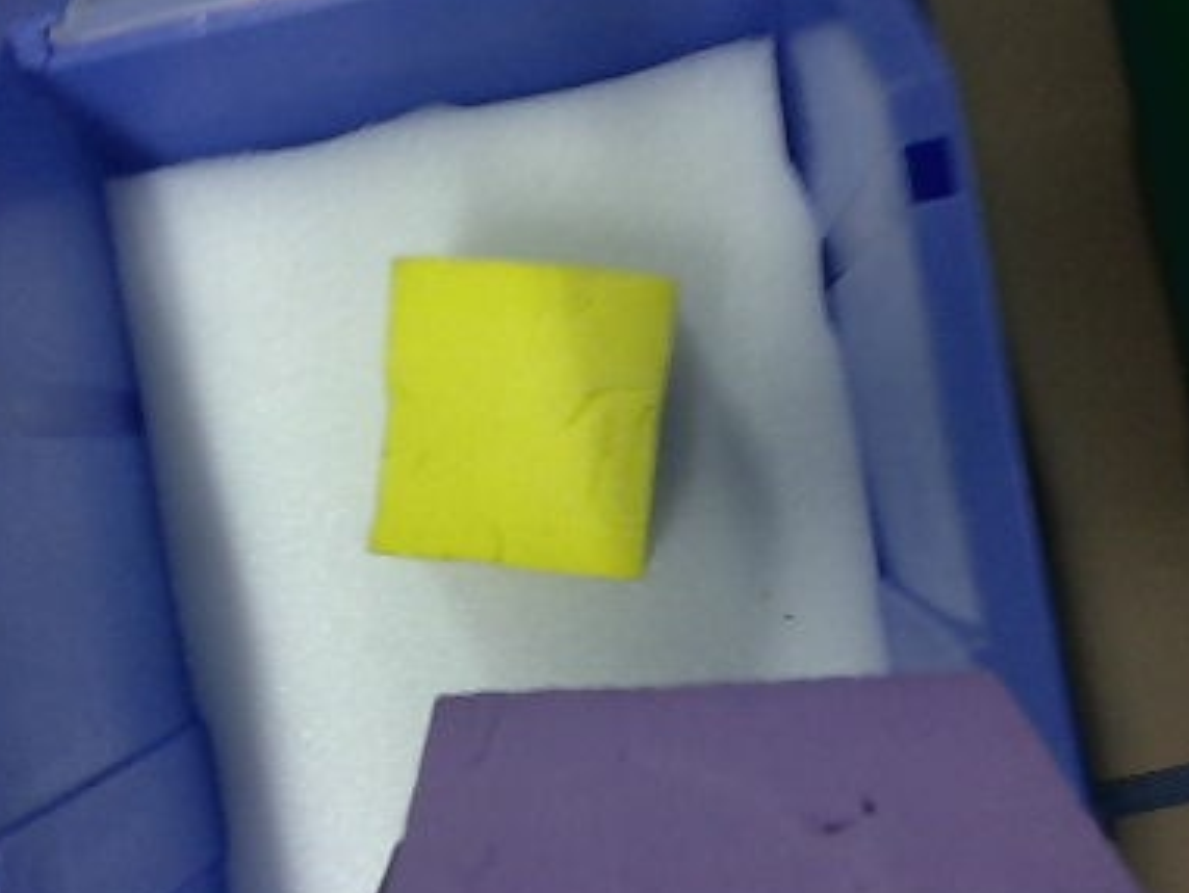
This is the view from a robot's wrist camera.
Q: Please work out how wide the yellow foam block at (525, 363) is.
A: 5.6 cm
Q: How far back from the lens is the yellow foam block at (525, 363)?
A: 29.8 cm
